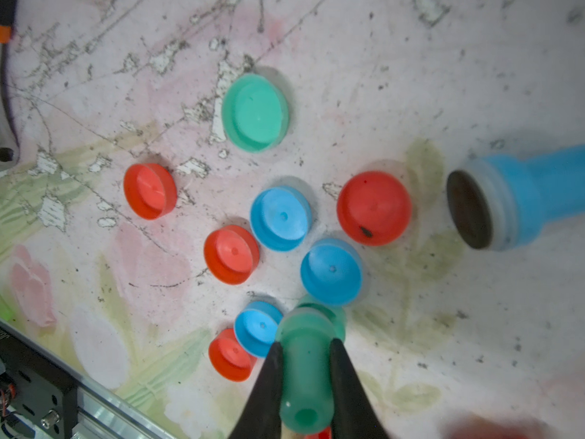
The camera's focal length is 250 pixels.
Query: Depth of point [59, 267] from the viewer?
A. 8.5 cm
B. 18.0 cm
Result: B
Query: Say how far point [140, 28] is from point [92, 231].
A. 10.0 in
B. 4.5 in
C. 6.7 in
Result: B
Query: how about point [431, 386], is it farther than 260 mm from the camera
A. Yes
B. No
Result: B
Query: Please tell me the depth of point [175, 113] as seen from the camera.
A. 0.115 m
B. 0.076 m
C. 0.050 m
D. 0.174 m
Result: A
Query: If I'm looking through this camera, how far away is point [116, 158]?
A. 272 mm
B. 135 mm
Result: B
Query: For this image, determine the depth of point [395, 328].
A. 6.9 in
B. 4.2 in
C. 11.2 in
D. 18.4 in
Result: B
